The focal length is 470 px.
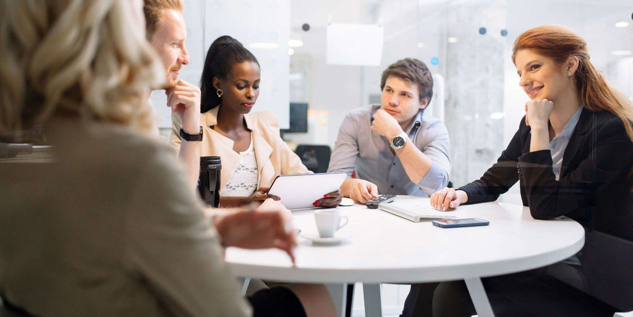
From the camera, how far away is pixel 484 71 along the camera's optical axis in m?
3.12

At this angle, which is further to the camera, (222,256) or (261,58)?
(261,58)

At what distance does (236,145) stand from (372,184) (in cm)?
68

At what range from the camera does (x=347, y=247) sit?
1146 mm

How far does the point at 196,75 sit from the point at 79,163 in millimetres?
2680

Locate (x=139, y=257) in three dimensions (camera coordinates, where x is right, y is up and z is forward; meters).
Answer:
(-0.22, -0.12, 0.58)

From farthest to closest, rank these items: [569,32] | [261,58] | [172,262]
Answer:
[261,58]
[569,32]
[172,262]

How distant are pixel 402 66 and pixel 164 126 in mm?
1603

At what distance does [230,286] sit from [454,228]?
0.95 metres

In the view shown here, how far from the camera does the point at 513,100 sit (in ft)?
7.23

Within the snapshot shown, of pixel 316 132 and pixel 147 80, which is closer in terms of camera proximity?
pixel 147 80

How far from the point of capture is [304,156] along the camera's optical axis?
3.31m

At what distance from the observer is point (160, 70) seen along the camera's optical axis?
682 mm

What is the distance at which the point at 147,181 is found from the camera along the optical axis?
1.87 feet

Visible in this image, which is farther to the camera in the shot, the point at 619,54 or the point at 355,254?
the point at 619,54

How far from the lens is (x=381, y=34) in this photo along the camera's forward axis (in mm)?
3395

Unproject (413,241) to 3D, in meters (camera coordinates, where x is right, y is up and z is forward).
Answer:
(0.25, -0.22, 1.22)

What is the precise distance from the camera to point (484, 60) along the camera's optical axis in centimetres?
316

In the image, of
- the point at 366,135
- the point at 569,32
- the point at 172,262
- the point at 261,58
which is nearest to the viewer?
the point at 172,262

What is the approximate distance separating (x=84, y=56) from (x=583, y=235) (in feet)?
4.39

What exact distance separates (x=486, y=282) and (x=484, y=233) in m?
0.33

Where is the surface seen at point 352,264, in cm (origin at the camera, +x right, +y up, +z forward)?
(7, -22, 97)

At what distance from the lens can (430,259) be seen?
40.3 inches
